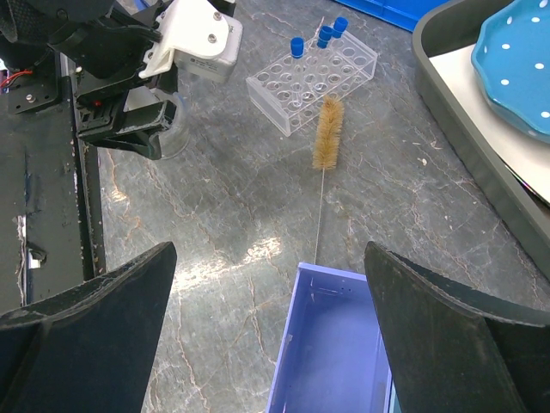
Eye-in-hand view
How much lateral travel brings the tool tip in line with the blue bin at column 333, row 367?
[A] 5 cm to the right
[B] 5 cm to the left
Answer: [A]
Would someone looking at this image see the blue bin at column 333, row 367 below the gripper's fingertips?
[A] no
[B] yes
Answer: [B]
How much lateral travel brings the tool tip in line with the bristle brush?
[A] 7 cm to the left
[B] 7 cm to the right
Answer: [B]
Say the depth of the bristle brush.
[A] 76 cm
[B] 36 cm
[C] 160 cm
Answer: [B]
